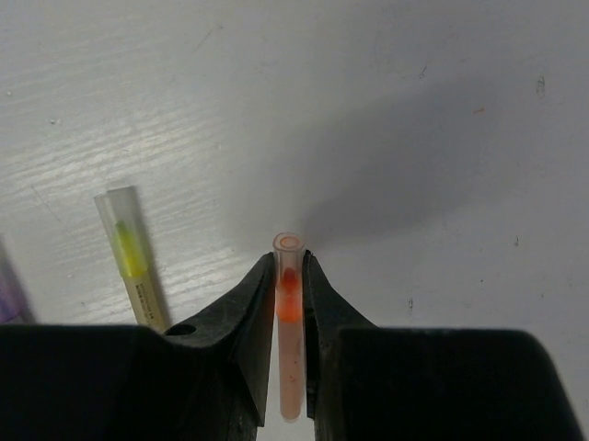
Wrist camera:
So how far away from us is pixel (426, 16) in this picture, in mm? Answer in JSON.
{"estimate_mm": 147}
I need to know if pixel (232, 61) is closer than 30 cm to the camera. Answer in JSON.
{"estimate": true}
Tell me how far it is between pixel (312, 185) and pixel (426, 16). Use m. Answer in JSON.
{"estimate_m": 0.085}
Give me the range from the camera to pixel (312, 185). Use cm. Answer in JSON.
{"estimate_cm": 16.6}
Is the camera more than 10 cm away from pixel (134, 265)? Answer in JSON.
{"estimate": true}
